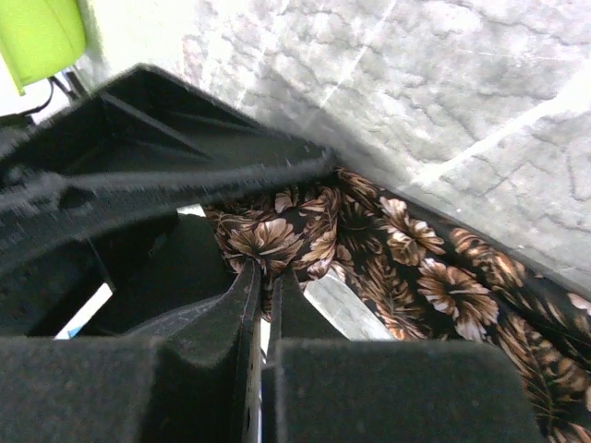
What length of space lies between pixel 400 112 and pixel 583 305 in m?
0.065

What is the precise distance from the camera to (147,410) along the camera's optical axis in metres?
0.031

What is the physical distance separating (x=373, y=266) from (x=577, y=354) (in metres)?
0.064

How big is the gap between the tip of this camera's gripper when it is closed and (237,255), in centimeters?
1.4

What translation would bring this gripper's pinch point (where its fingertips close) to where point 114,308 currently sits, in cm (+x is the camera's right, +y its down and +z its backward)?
(-6.3, 1.7, -0.8)

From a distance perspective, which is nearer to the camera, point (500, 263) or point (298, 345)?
point (298, 345)

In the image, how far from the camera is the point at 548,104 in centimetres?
8.2

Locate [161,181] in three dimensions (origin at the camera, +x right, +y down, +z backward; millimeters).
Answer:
(-40, -12, -117)

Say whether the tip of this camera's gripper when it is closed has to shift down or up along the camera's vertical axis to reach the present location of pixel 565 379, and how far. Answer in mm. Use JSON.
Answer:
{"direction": "down", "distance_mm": 20}

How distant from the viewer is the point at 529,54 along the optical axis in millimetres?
81

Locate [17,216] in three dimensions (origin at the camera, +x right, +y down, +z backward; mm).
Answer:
(-72, -1, -101)

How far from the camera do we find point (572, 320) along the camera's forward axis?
0.302 feet

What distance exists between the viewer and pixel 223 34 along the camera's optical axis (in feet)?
0.577

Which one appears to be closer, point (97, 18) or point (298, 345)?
point (298, 345)

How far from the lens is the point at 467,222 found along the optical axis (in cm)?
11.1

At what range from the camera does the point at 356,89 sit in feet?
0.407

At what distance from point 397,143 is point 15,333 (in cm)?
13.8

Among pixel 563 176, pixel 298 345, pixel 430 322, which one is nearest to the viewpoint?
pixel 298 345

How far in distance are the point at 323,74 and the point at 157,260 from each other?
4.12 inches

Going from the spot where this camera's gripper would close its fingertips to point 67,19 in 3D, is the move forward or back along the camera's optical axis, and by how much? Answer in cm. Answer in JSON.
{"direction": "forward", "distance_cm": 21.8}

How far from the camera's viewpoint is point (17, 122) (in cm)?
47.3

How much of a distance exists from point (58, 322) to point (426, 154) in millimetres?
144

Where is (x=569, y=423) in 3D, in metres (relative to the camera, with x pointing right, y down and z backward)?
(0.065, 0.048, -0.095)

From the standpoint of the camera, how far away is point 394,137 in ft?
0.393

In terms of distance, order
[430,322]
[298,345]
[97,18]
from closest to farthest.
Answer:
[298,345] < [430,322] < [97,18]

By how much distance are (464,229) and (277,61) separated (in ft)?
0.300
